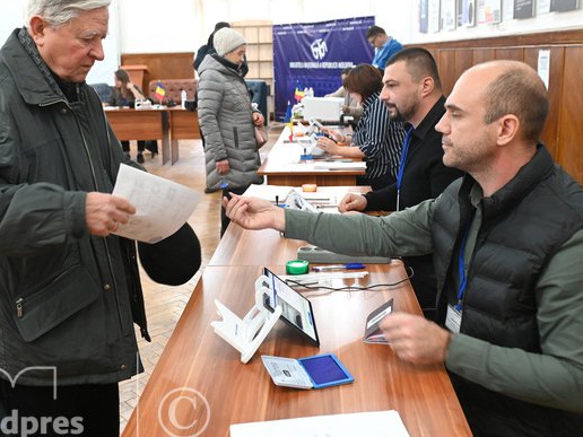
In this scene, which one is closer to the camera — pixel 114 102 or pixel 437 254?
pixel 437 254

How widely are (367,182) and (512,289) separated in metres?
3.05

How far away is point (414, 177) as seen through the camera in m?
2.63

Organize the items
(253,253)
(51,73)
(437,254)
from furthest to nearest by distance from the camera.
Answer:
(253,253) → (437,254) → (51,73)

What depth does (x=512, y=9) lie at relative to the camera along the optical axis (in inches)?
162

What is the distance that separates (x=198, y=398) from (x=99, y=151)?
0.75m

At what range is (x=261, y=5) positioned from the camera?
13.5m

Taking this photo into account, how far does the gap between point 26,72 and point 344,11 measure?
12.4 meters

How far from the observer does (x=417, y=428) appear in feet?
4.08

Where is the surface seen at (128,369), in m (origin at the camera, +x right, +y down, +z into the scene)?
(-0.45, 0.42, 1.67)

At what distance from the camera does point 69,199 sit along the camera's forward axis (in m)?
1.34

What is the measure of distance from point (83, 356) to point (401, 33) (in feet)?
26.3

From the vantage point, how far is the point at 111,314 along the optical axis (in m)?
1.62

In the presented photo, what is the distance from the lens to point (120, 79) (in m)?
9.38

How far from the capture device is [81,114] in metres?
1.63

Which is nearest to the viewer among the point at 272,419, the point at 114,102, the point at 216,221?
the point at 272,419

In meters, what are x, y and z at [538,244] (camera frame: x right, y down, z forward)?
(0.55, 0.06, 1.37)

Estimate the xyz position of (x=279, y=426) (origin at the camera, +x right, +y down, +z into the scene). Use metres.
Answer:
(-0.02, 0.42, 1.24)

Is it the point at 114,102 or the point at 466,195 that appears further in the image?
the point at 114,102

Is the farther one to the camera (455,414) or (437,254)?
(437,254)

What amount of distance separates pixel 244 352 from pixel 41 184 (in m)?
0.63

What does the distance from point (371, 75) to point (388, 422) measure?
3.78 metres

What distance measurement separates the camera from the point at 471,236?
1662 millimetres
